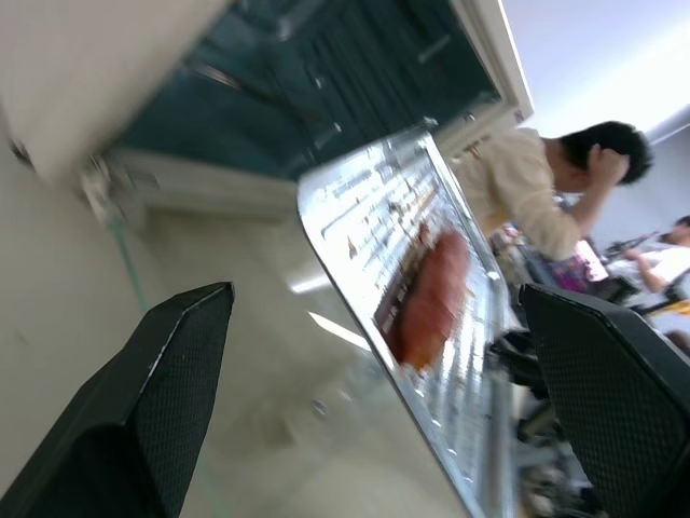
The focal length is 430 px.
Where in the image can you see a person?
(538, 183)

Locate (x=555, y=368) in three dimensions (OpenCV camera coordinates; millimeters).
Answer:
(43, 22, 86)

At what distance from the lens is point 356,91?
403 millimetres

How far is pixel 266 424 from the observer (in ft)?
0.62

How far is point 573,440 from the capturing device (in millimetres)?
79

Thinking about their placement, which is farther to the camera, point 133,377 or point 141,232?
point 141,232

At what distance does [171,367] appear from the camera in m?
0.07

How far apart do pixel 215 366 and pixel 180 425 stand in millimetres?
20

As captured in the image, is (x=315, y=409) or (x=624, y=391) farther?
(x=315, y=409)

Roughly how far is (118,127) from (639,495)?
188 millimetres

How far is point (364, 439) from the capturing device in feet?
0.75

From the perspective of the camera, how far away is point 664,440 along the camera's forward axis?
59 mm

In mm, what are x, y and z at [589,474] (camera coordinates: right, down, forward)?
(43, 38, 74)

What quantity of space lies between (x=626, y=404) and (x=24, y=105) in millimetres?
216

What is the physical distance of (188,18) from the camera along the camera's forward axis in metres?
0.13

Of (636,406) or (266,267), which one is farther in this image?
(266,267)

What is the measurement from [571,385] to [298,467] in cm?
14.6

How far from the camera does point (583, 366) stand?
7.7 centimetres
